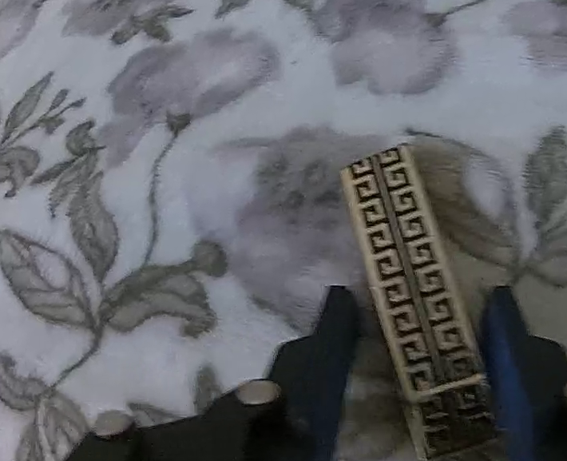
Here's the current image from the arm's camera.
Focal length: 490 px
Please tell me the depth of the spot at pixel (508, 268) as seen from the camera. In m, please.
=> 0.12
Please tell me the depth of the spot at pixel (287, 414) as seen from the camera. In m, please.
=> 0.08
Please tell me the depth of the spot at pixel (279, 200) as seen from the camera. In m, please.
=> 0.15
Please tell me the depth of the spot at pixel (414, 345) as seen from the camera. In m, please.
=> 0.11
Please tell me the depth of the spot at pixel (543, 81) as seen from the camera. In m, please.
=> 0.14
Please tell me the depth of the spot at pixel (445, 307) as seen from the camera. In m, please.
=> 0.11
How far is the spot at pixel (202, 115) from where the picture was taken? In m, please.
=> 0.17
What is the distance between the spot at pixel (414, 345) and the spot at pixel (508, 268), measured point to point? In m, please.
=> 0.04
